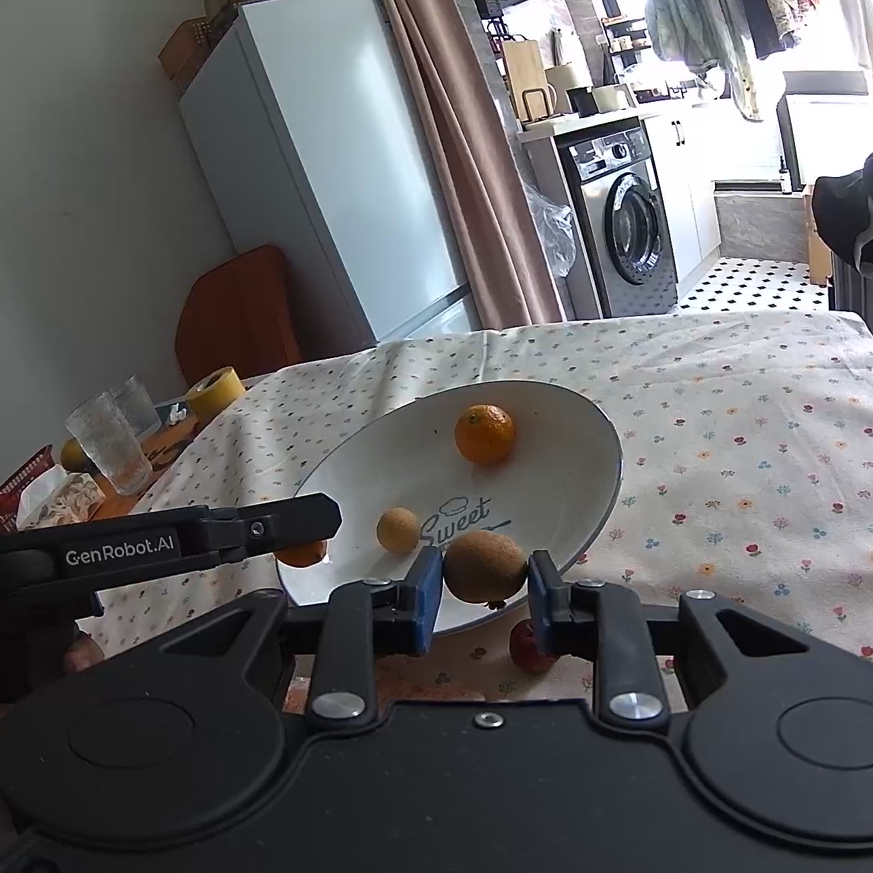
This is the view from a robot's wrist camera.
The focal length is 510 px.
Operator: To slide the yellow tape roll to the nearest side edge of the photo, which way should it move, left or right?
Robot: left
Operator: Would sliding the yellow tape roll a little rightward in the image bring it nearer to the larger mandarin at (486, 433)?
Robot: yes
Operator: Suppose the image is mirrored top-to-bottom; is the brown fuzzy kiwi then positioned lower in it than the yellow tape roll?
Robot: no
Operator: If the picture were flipped upside down, would the brown fuzzy kiwi be below the larger mandarin at (486, 433)?
Robot: no
Operator: If a depth map placed the larger mandarin at (486, 433) at the distance where the yellow tape roll really is, would the mapped distance for the larger mandarin at (486, 433) be too high or too low?
Robot: too high
